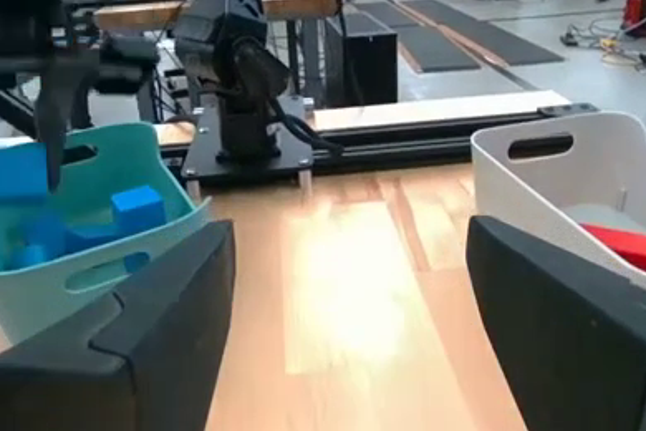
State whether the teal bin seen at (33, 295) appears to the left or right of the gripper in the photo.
left
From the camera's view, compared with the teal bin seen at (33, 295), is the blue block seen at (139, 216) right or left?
right
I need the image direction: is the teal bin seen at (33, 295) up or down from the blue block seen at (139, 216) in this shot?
down
